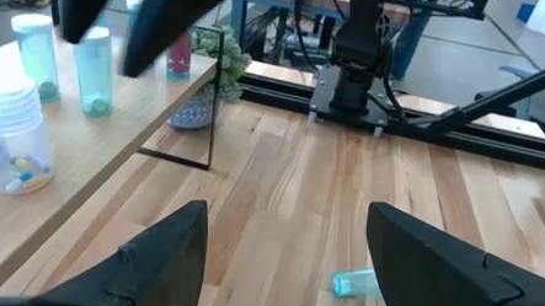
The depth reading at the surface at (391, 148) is 62 centimetres.
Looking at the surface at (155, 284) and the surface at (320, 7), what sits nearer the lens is the surface at (155, 284).
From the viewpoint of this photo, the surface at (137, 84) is 35 centimetres away.
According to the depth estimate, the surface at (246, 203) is 46 centimetres from the camera.
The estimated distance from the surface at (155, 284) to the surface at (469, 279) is 5 centimetres.
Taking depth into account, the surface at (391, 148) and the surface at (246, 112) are 24 centimetres apart.
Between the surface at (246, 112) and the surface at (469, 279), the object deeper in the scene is the surface at (246, 112).
